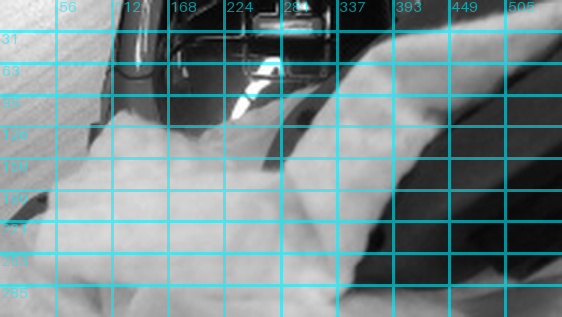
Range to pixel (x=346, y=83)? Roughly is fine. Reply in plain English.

Close to 0.06 metres.

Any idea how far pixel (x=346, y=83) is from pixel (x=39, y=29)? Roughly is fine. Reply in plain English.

About 0.10 metres.

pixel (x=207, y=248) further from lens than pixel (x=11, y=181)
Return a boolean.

false

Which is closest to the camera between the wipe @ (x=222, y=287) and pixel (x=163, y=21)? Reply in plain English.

The wipe @ (x=222, y=287) is closer.

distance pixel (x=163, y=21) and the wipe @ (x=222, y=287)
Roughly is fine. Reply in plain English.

Approximately 0.07 metres.

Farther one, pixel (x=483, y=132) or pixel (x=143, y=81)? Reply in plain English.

Pixel (x=143, y=81) is the more distant one.

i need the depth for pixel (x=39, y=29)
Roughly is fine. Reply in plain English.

Close to 0.14 metres.

